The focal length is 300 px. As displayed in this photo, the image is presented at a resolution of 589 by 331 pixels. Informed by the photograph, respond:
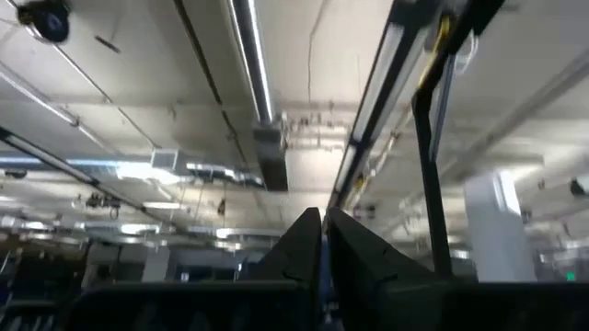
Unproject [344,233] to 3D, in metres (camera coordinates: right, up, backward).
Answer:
(0.013, -0.018, -0.082)

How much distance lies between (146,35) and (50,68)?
1.776ft

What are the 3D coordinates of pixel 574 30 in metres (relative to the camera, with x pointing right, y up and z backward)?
(0.927, 0.462, -0.989)

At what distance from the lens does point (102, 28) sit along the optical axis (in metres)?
1.087

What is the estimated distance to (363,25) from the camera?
1000 mm

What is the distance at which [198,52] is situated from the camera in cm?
118.2

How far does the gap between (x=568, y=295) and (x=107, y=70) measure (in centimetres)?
158.5

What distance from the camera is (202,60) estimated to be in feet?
3.983

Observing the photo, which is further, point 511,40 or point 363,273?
point 511,40

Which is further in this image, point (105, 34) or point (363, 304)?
point (105, 34)

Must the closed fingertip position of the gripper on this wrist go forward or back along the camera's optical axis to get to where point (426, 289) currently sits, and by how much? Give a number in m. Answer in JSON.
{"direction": "back", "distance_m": 0.068}

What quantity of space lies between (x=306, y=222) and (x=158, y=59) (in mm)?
1353

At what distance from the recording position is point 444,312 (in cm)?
3.7

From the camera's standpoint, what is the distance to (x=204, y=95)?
142.4 centimetres

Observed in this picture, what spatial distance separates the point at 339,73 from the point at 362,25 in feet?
0.785

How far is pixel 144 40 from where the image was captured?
1.139 metres

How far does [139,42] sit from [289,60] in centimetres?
58.5

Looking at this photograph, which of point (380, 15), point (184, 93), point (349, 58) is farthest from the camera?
point (184, 93)

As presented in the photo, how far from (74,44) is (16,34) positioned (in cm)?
18.7

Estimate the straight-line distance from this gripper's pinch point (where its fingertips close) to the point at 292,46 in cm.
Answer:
109.6

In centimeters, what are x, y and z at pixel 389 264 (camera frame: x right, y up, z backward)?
(2.0, -2.1, -6.5)

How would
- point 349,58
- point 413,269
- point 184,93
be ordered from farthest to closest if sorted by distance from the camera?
point 184,93, point 349,58, point 413,269

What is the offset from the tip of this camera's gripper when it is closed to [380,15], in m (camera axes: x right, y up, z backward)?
(0.261, 0.520, -0.854)

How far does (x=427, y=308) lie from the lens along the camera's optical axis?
4.1 centimetres

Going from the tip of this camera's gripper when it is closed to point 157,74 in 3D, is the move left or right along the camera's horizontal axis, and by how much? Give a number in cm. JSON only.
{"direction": "left", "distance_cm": 62.6}

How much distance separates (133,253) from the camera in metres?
3.803
